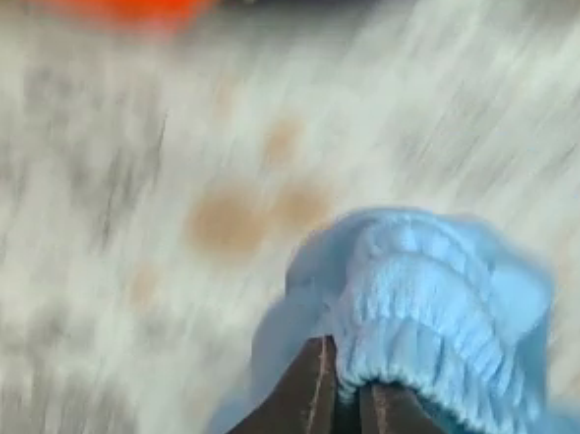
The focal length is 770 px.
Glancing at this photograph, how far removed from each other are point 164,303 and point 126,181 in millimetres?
70

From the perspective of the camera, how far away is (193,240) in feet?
1.40

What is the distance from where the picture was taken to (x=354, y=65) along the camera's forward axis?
1.527ft

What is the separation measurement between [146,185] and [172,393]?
11.4 centimetres

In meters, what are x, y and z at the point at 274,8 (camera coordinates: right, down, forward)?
(-0.008, -0.116, 0.440)

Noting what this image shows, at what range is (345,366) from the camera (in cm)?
12.8

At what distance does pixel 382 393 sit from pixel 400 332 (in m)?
0.02

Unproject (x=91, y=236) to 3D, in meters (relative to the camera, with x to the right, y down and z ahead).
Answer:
(-0.105, 0.011, 0.421)

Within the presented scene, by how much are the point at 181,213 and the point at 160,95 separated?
7.0 cm

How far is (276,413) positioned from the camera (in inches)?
4.07

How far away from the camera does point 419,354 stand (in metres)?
0.13

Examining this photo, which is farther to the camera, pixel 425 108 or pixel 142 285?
pixel 425 108

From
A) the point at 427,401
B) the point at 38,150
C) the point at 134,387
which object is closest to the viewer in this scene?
the point at 427,401

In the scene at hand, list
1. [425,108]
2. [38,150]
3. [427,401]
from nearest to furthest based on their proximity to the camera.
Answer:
[427,401] < [38,150] < [425,108]

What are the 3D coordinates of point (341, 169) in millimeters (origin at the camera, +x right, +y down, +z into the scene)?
(30, -27, 447)

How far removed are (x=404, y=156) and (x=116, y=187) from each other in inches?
6.44

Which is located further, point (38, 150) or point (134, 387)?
point (38, 150)

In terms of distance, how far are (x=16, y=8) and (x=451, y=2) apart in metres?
0.26

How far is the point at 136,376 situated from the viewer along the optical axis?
40.4cm

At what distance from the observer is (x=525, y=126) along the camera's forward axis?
0.47 metres

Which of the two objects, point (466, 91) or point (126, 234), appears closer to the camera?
point (126, 234)

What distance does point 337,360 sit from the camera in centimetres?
13.0

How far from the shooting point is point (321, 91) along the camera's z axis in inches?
18.03
